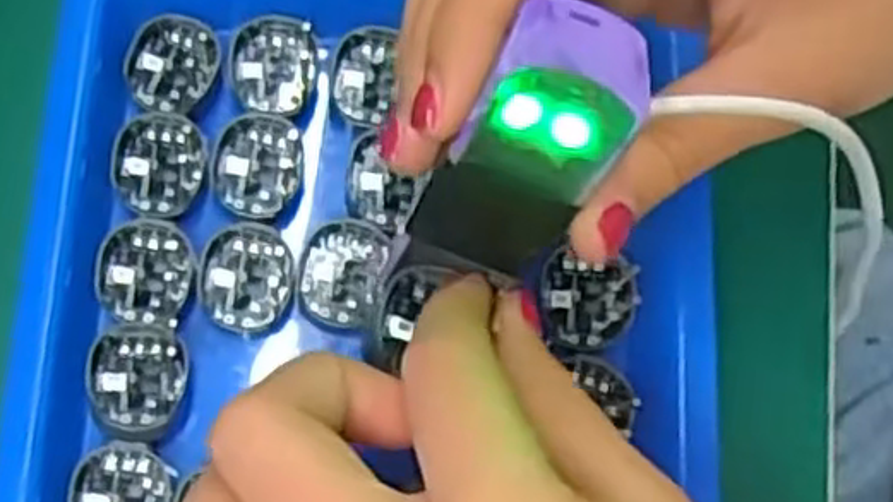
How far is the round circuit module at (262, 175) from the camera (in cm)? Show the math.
Edges: (258, 115), (258, 222)
Real span: about 2.9 cm
Span in pixels = 222 - 115 = 107 px
Focal length: about 1130 px
Distance = focal length * real span / span in pixels = 1130 * 2.9 / 107 = 30.6 cm
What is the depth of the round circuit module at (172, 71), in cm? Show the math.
Edges: (175, 15), (175, 113)
Real span: about 2.7 cm
Span in pixels = 113 - 15 = 98 px
Distance = focal length * real span / span in pixels = 1130 * 2.7 / 98 = 31.1 cm
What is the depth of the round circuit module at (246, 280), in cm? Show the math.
Edges: (247, 224), (247, 336)
Real span: about 3.0 cm
Span in pixels = 336 - 224 = 112 px
Distance = focal length * real span / span in pixels = 1130 * 3.0 / 112 = 30.3 cm
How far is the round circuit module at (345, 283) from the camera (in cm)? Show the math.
Edges: (362, 222), (319, 328)
Real span: about 3.0 cm
Span in pixels = sqrt((362 - 319)^2 + (328 - 222)^2) = 114 px
Distance = focal length * real span / span in pixels = 1130 * 3.0 / 114 = 29.7 cm
